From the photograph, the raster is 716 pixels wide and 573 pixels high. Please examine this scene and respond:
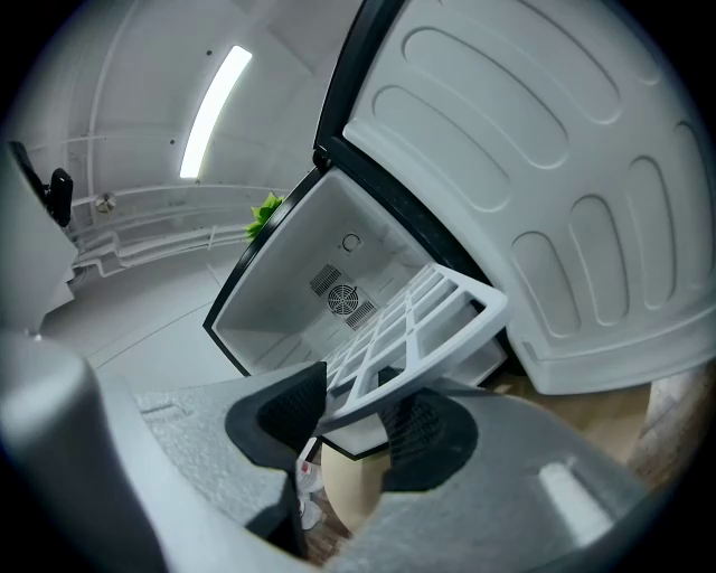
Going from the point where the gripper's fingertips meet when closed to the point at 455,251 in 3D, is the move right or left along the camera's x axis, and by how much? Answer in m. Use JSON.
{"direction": "right", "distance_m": 0.108}

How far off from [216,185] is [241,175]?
1166mm

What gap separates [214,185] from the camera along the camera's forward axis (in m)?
1.476

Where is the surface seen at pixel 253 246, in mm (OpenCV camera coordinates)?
(-164, -57, 242)

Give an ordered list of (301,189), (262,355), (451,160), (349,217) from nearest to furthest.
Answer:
(451,160), (301,189), (262,355), (349,217)

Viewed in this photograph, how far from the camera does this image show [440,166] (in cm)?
12.1

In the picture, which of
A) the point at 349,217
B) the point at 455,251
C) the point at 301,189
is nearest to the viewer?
the point at 455,251

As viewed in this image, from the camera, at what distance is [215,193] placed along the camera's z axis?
80.28 inches

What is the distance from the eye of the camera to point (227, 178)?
85.16 inches

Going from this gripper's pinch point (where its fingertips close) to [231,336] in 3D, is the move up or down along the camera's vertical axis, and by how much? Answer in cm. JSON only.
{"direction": "down", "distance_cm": 6.0}

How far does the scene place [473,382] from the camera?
238 mm

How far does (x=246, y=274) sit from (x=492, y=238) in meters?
0.331

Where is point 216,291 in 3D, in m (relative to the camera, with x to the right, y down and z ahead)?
(-1.872, 0.121, 1.885)

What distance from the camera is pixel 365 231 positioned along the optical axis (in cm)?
42.5

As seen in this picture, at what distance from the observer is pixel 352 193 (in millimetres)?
228

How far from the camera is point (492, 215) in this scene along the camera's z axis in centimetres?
11.9

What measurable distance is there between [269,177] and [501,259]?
12.972 feet

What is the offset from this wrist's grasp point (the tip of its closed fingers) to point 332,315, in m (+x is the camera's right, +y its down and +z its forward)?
(-0.059, 0.038, 0.359)

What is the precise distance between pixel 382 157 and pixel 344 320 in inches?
15.66

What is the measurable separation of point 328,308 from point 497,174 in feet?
1.451

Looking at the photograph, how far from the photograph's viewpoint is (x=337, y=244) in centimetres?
43.8

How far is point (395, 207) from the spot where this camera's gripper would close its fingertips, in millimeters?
153

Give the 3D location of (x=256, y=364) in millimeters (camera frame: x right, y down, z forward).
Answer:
(-207, 170, 301)

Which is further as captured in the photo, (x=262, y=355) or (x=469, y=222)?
(x=262, y=355)

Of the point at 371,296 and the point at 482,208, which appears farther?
the point at 371,296

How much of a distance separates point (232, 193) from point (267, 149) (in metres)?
0.994

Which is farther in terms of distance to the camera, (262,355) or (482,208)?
(262,355)
